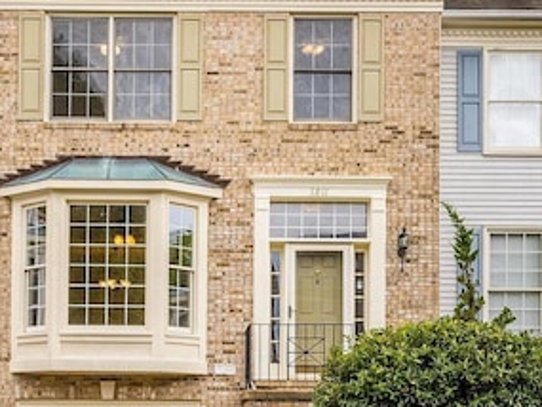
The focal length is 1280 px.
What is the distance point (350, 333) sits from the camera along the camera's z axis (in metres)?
18.6

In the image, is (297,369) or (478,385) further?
(297,369)

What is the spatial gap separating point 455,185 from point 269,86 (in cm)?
322

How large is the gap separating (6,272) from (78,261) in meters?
1.16

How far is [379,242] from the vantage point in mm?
18597

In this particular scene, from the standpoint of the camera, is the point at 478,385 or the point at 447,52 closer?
the point at 478,385

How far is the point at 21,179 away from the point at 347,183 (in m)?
4.71

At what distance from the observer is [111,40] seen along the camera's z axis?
738 inches

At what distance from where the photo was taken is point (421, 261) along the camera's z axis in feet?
61.2

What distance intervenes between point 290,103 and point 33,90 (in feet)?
12.3

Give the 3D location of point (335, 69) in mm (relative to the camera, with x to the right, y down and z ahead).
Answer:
(949, -1978, 18954)

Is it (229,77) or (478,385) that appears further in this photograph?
(229,77)

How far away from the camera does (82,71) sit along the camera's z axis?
1874 cm

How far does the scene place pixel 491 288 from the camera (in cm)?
1939

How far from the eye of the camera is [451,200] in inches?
763

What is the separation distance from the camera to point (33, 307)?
18.1 metres

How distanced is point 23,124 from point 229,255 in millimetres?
3557

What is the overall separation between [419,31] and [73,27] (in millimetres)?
5103

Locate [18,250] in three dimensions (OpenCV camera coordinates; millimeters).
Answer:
(-3644, 672, 18227)

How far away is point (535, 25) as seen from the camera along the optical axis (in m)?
19.7

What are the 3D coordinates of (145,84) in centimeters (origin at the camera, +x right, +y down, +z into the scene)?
(-186, -176, 1883)
